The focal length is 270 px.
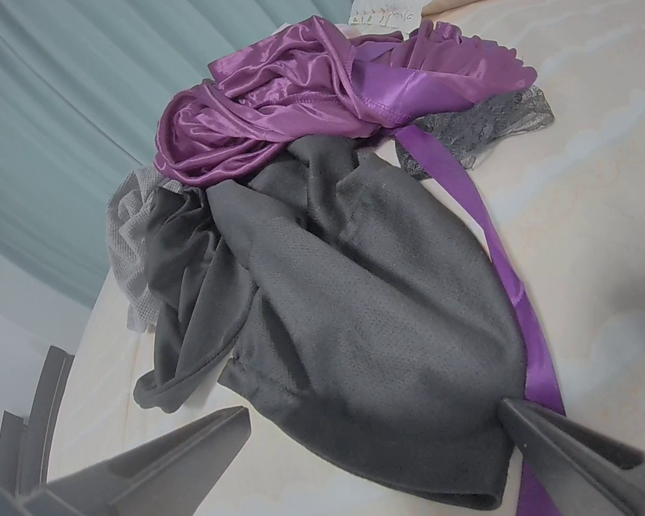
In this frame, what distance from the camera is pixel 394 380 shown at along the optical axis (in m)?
0.089

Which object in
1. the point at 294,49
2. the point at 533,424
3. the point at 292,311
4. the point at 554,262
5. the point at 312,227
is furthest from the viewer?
the point at 294,49

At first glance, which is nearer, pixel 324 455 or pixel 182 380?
pixel 324 455

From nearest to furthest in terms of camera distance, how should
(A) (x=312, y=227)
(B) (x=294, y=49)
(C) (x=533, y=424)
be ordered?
1. (C) (x=533, y=424)
2. (A) (x=312, y=227)
3. (B) (x=294, y=49)

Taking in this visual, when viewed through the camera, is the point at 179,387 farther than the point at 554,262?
Yes

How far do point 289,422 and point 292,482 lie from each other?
1.13 inches

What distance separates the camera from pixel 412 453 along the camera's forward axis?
7.5 cm

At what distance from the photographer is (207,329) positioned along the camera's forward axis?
0.182m

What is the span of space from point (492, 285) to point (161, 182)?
0.314m

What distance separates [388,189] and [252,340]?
11.0 cm

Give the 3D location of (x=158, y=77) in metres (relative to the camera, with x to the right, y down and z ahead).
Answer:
(-0.818, -0.864, 1.106)

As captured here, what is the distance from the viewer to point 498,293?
0.283ft

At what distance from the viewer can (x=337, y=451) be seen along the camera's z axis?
8.9 centimetres

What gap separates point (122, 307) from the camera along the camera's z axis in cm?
50.3

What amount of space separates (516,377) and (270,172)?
0.199 m

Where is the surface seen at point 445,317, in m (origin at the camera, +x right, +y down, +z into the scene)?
(0.044, 0.021, 0.090)

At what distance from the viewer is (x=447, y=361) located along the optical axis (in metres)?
0.080

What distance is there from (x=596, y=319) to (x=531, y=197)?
6.1cm

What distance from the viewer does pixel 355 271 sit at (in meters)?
0.112

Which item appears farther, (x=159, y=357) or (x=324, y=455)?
(x=159, y=357)

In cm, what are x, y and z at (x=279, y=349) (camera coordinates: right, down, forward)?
(-2.2, 4.4, 13.0)

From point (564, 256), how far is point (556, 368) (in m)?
0.043

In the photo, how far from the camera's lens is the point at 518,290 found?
8.2 cm
